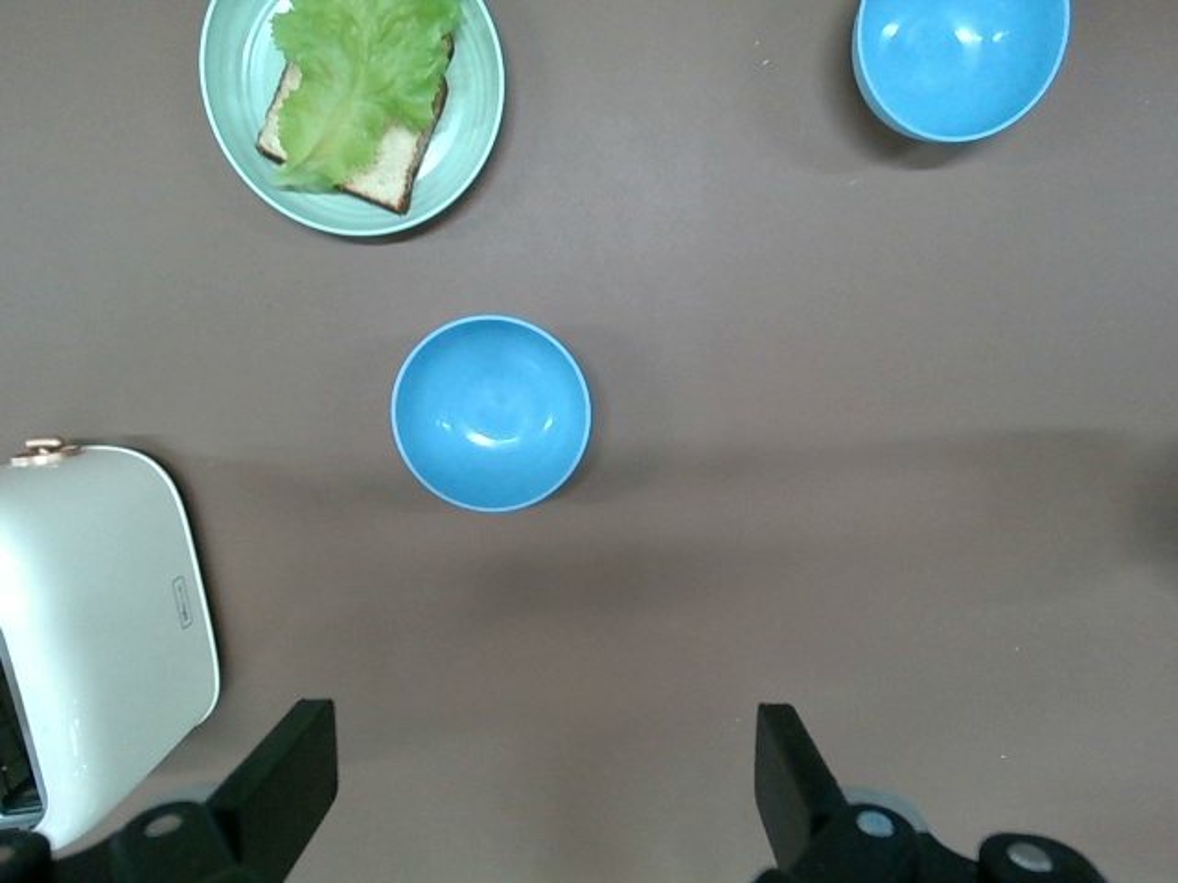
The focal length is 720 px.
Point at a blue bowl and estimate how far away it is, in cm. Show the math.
Pixel: (492, 414)
Endpoints: (392, 412), (589, 412)
Apparent size = 589 - 392 = 197 px
True size: about 13.3 cm
Depth = focal length * true size / apparent size = 720 * 13.3 / 197 = 48.6 cm
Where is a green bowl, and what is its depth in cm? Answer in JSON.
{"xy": [243, 63], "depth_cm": 47.7}
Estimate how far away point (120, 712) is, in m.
0.438
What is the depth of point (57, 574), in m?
0.397
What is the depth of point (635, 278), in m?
0.518
